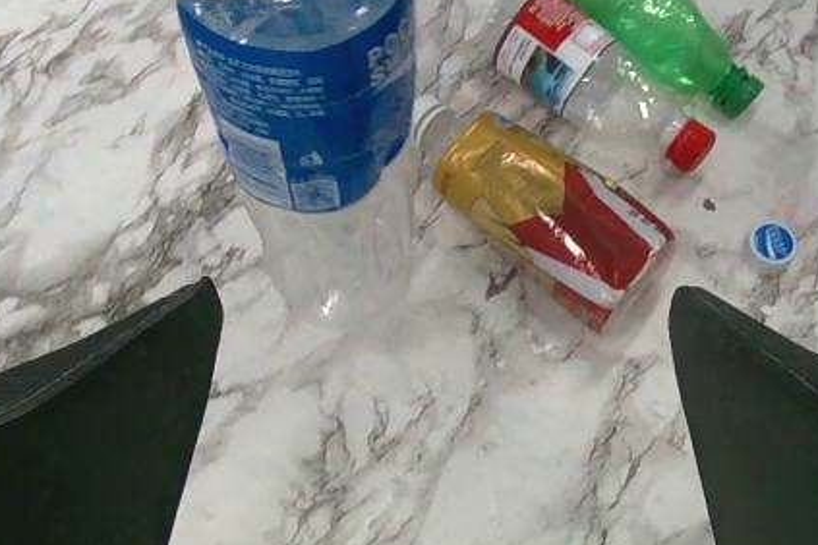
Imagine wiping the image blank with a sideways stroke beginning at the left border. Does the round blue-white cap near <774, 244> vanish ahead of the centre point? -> No.
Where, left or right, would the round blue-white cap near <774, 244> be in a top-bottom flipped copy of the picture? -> Right.
